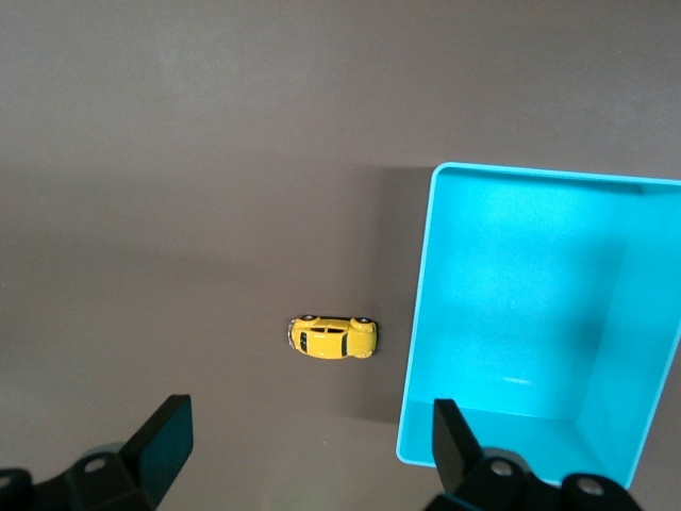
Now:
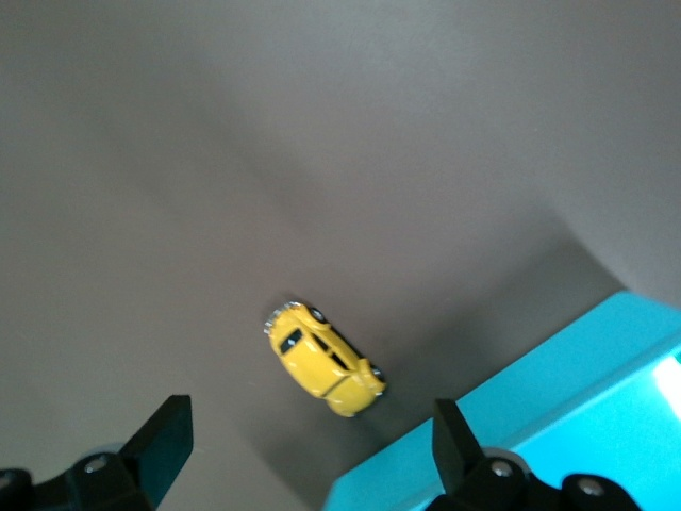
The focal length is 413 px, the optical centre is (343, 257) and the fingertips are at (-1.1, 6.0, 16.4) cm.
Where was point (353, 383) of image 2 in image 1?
[355, 335]
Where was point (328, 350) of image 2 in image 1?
[325, 330]
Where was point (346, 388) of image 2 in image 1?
[353, 340]
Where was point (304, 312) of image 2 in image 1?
[300, 321]
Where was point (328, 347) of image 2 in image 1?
[324, 328]
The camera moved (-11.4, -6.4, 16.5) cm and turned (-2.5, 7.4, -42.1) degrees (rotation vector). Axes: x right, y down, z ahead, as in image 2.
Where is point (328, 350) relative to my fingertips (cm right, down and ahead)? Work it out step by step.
Match in image 1: (325, 330)
Lens distortion: small
Without the rotation = (325, 330) rotated by (2.5, -7.4, 42.1) degrees = (237, 264)
Parallax in x = 237 - 328 = -91 px
Pixels from centre = 237 - 343 = -106 px
Depth = (focal length * move right - pixels from centre * move ahead) / parallax = (413 * (-11.4) - (-106) * 16.5) / (-91) = (-4708.2 - (-1749)) / (-91) = -2959.2 / (-91) = 32.5 cm
Right of the camera = (x - centre x) * depth / focal length = (328 - 343) * 32.5 / 413 = -1.2 cm
Down from the camera = (y - centre y) * depth / focal length = (350 - 257) * 32.5 / 413 = 7.3 cm
From the fingertips = (right, down, depth) - fingertips = (-1.2, 7.3, 32.5) - (-1.1, 6.0, 16.4) = (-0.1, 1.3, 16.1) cm
Between the fingers? no
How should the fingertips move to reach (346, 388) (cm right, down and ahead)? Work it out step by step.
Match in image 1: (353, 340)
Lens distortion: small
Without the rotation = (353, 340) rotated by (2.5, -7.4, 42.1) degrees = (252, 290)
Parallax in y = 290 - 388 = -98 px
Pixels from centre = 290 - 257 = 33 px
Depth = (focal length * move down - pixels from centre * move ahead) / parallax = (413 * (-6.4) - 33 * 16.5) / (-98) = (-2643.2 - 544.5) / (-98) = -3187.7 / (-98) = 32.5 cm
Right of the camera = (x - centre x) * depth / focal length = (346 - 343) * 32.5 / 413 = 0.2 cm
Down from the camera = (y - centre y) * depth / focal length = (388 - 257) * 32.5 / 413 = 10.3 cm
From the fingertips = (right, down, depth) - fingertips = (0.2, 10.3, 32.5) - (-1.1, 6.0, 16.4) = (1.3, 4.3, 16.1) cm
Between the fingers? no
